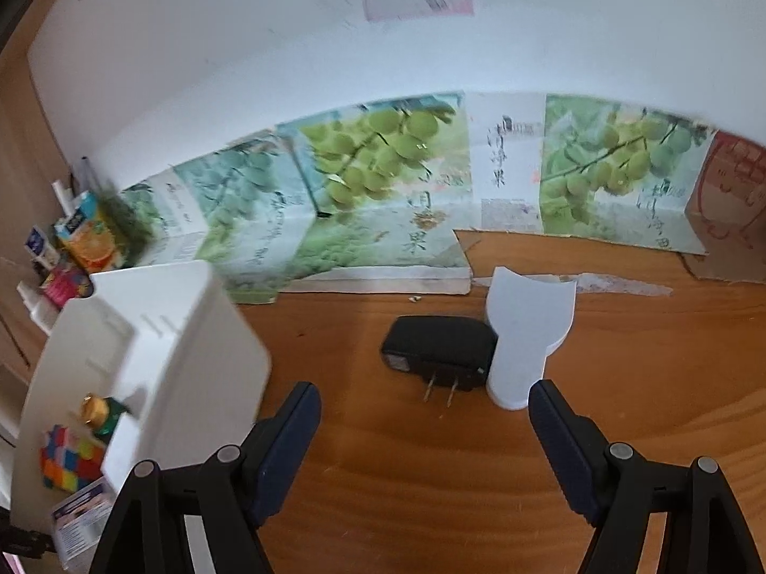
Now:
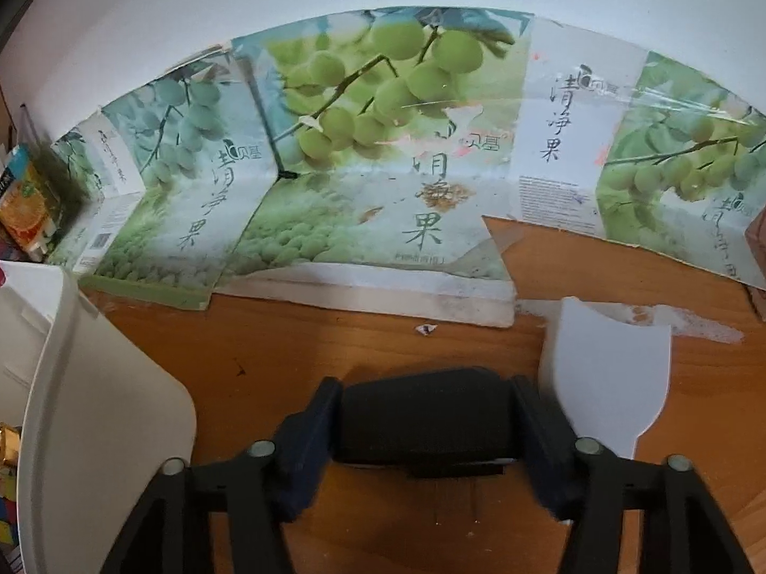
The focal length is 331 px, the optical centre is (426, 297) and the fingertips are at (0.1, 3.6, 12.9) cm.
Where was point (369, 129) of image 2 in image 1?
[375, 180]
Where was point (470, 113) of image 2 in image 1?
[438, 162]
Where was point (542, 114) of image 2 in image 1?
[486, 154]
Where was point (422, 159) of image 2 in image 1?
[413, 196]
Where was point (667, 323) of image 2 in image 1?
[589, 284]
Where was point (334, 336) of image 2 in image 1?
[360, 308]
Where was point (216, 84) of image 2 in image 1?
[267, 155]
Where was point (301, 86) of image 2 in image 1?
[327, 154]
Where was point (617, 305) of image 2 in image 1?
[547, 275]
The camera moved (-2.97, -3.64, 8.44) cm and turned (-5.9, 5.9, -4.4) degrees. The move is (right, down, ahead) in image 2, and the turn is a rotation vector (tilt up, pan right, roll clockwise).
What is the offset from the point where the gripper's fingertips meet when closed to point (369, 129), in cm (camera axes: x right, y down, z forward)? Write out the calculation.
Same point in image 1: (375, 180)
Lens distortion: too large to triangulate
Depth by eye ≈ 16.9 cm
Right of the camera ≈ -3.2 cm
Down from the camera ≈ -9.6 cm
Offset = (right, down, depth) - fingertips = (-3.2, -9.6, 16.9) - (0.1, 3.6, 12.9) = (-3.3, -13.2, 4.0) cm
Is that point where the fingertips would close? no
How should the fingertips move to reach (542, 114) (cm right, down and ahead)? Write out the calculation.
Same point in image 1: (486, 154)
Lens distortion: too large to triangulate
Depth by eye ≈ 14.7 cm
Right of the camera ≈ 6.1 cm
Down from the camera ≈ -9.7 cm
Offset = (right, down, depth) - fingertips = (6.1, -9.7, 14.7) - (0.1, 3.6, 12.9) = (6.0, -13.3, 1.8) cm
Is that point where the fingertips would close? no
